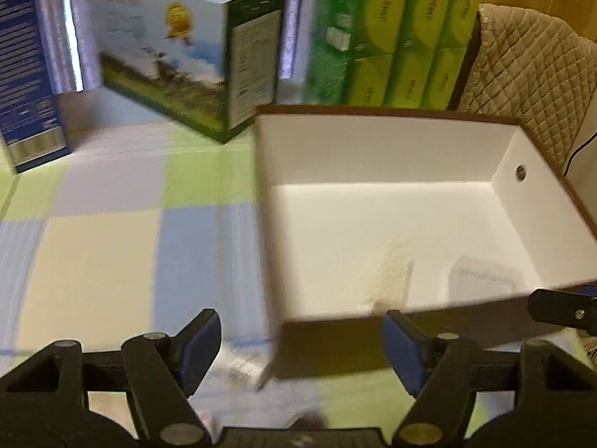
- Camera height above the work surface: 0.350 m
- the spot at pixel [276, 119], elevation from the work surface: 0.100 m
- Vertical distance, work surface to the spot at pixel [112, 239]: 0.000 m
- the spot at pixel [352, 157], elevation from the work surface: 0.049 m
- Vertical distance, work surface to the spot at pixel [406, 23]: 0.178 m
